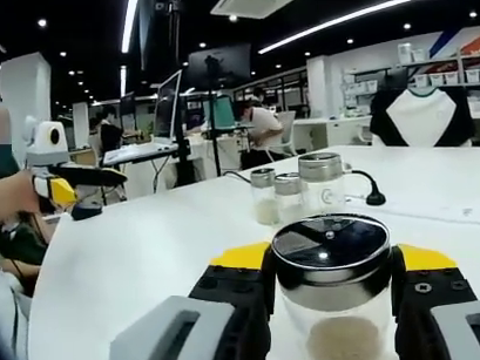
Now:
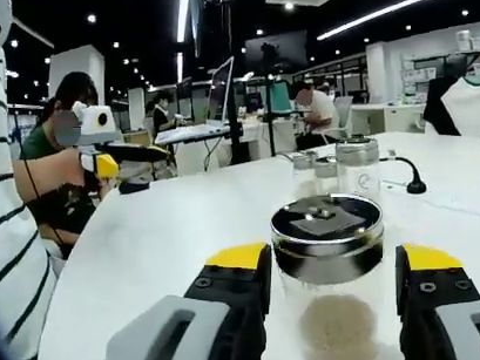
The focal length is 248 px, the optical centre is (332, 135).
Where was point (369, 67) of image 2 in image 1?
[309, 81]
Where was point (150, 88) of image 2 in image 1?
[94, 103]
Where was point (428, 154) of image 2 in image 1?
[383, 165]
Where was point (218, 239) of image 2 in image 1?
[184, 266]
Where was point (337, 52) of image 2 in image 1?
[278, 66]
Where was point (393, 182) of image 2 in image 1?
[351, 195]
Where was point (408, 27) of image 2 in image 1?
[350, 41]
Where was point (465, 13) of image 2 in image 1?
[407, 26]
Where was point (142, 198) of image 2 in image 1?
[98, 224]
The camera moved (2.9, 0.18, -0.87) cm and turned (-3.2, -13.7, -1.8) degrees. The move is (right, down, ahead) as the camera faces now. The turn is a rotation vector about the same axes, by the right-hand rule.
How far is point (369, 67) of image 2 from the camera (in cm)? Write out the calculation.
Match in image 1: (309, 81)
Lens distortion: small
Without the rotation = (309, 81) rotated by (3.2, 13.7, 1.8) degrees = (371, 66)
Disparity in x = 371 - 369 = 2 px, too small to triangulate
Depth by eye ≈ 558.6 cm
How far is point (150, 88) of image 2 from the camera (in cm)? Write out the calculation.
Match in image 1: (94, 103)
Lens distortion: too large to triangulate
Depth by eye ≈ 477.3 cm
